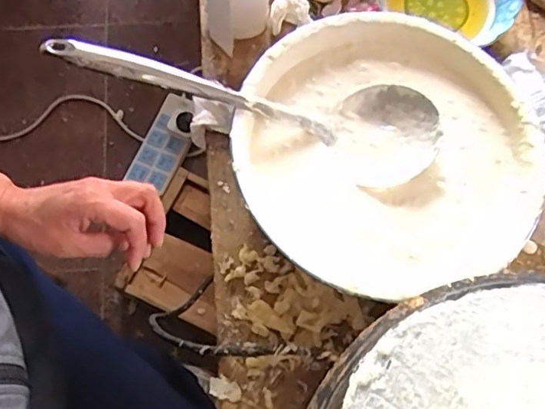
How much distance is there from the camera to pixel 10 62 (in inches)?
46.16

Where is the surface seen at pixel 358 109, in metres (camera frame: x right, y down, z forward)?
(0.088, -0.098, 0.578)

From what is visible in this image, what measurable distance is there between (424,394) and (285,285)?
19.5 cm

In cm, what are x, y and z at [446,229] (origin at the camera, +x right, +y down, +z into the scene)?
(16.2, 2.3, 53.0)

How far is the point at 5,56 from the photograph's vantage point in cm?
117.8

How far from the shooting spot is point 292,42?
55.5 cm

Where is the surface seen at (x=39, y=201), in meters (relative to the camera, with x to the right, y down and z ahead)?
(-0.176, -0.002, 0.411)

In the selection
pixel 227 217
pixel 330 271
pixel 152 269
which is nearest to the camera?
pixel 330 271

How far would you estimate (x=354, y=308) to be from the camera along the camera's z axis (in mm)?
557

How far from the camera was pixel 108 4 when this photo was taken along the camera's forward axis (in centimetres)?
128.4

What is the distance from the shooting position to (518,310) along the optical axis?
1.444 ft

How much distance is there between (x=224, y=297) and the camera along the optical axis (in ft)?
1.87

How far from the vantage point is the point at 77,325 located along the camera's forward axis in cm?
52.2

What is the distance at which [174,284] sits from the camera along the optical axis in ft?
3.10

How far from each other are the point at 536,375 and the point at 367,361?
0.12 meters

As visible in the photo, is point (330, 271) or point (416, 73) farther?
point (416, 73)

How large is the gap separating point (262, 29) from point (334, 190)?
0.25 m

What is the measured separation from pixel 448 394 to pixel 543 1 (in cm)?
53.5

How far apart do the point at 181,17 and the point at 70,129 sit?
359 mm

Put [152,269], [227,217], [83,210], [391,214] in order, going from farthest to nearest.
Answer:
[152,269] → [227,217] → [391,214] → [83,210]

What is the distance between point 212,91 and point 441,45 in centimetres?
24.4

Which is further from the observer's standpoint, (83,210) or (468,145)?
(468,145)

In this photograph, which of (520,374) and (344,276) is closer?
(520,374)
